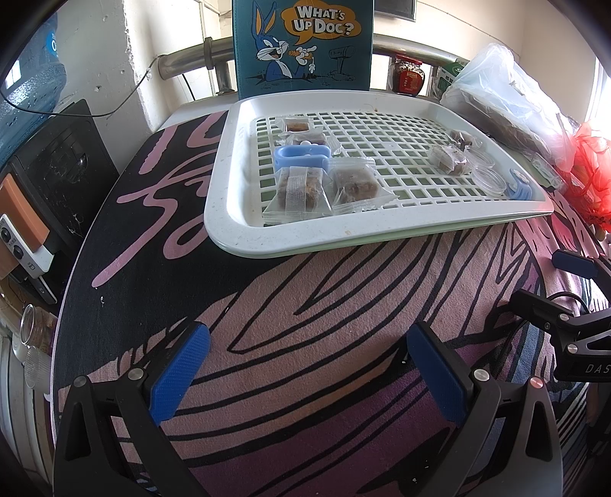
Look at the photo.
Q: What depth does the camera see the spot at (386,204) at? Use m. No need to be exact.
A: Its depth is about 0.15 metres.
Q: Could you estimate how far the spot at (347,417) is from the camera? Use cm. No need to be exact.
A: Close to 9 centimetres.
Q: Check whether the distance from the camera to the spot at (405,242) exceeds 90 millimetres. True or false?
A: True
